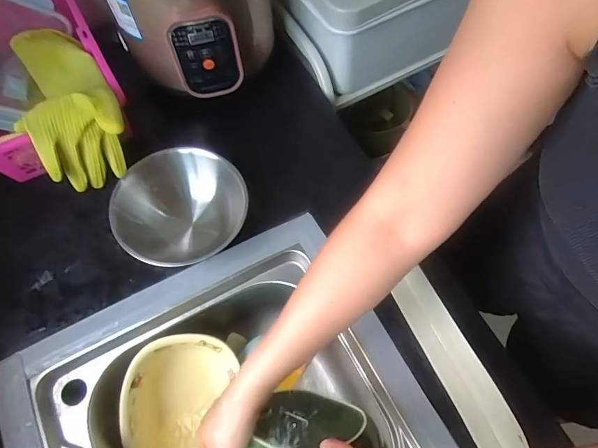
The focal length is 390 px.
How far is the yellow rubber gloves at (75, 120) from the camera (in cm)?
54.2
